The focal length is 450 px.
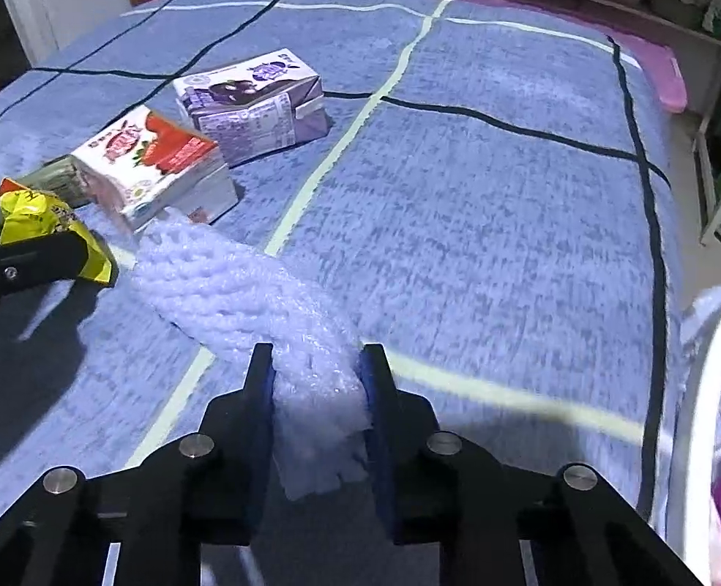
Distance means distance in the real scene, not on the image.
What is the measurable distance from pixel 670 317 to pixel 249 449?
0.165 metres

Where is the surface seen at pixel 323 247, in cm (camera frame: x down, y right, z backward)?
(-1.8, -1.5, -18.2)

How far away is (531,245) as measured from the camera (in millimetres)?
176

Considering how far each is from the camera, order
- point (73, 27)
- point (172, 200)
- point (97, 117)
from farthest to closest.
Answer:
1. point (73, 27)
2. point (97, 117)
3. point (172, 200)

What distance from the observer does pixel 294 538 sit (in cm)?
11.7

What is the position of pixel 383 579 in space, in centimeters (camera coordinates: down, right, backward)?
(8.1, 0.8, -10.9)

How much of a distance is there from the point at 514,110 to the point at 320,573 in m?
0.246

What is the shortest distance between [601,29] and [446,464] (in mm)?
1074

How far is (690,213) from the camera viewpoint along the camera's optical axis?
888 millimetres

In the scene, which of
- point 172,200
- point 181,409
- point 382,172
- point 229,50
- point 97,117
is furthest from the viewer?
point 229,50

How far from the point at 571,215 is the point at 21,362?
0.824ft

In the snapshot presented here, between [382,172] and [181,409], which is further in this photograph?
[382,172]

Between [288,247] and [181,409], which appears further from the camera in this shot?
[288,247]

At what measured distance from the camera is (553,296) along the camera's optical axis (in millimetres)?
162

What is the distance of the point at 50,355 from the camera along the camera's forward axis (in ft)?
0.507

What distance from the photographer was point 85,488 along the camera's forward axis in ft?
0.207

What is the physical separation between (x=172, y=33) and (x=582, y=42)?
0.380 m

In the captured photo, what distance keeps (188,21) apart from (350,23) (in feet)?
0.597

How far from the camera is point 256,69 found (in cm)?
21.7

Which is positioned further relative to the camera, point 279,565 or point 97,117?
point 97,117

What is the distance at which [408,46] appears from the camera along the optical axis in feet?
0.958

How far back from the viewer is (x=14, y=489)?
4.66 inches

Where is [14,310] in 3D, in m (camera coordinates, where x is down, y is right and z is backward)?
(0.013, -0.163, -0.168)
